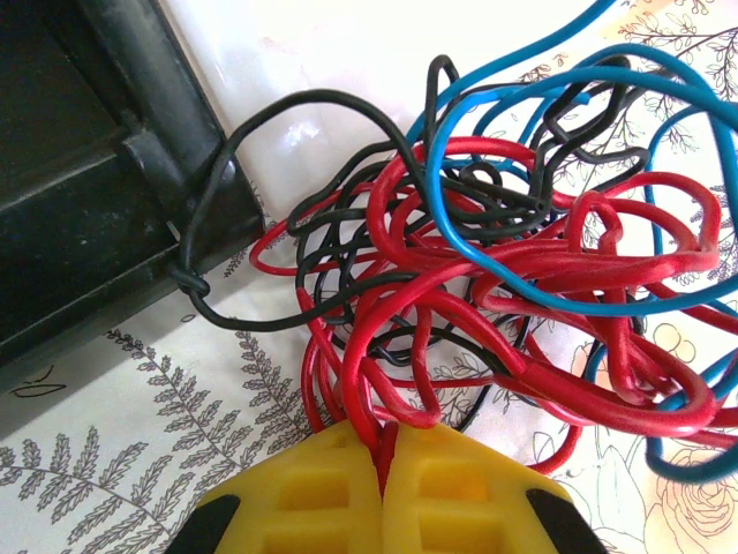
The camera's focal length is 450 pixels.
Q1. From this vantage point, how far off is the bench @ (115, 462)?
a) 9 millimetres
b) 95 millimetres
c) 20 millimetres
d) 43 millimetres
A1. b)

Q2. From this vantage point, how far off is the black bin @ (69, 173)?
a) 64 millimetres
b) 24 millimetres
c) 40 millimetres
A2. a)

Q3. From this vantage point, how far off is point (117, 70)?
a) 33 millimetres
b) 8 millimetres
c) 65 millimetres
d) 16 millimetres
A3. c)

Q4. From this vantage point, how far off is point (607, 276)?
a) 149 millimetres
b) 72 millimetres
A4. b)

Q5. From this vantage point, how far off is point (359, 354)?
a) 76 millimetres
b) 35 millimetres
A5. a)

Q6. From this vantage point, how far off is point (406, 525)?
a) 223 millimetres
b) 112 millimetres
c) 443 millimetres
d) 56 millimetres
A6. d)

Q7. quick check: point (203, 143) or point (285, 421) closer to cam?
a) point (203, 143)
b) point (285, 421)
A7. a)

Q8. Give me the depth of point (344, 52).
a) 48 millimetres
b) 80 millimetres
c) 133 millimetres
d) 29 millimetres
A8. c)

